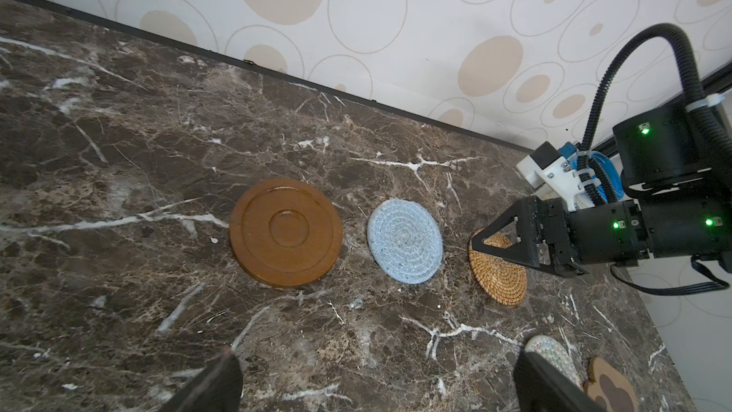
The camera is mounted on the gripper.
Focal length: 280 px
### If the gripper moves 12 cm in the direction it points, is it still short of the brown disc coaster at (286, 232), or not?
yep

### For the brown disc coaster at (286, 232), what's the left/right correction for the gripper?
9.2 cm to the left

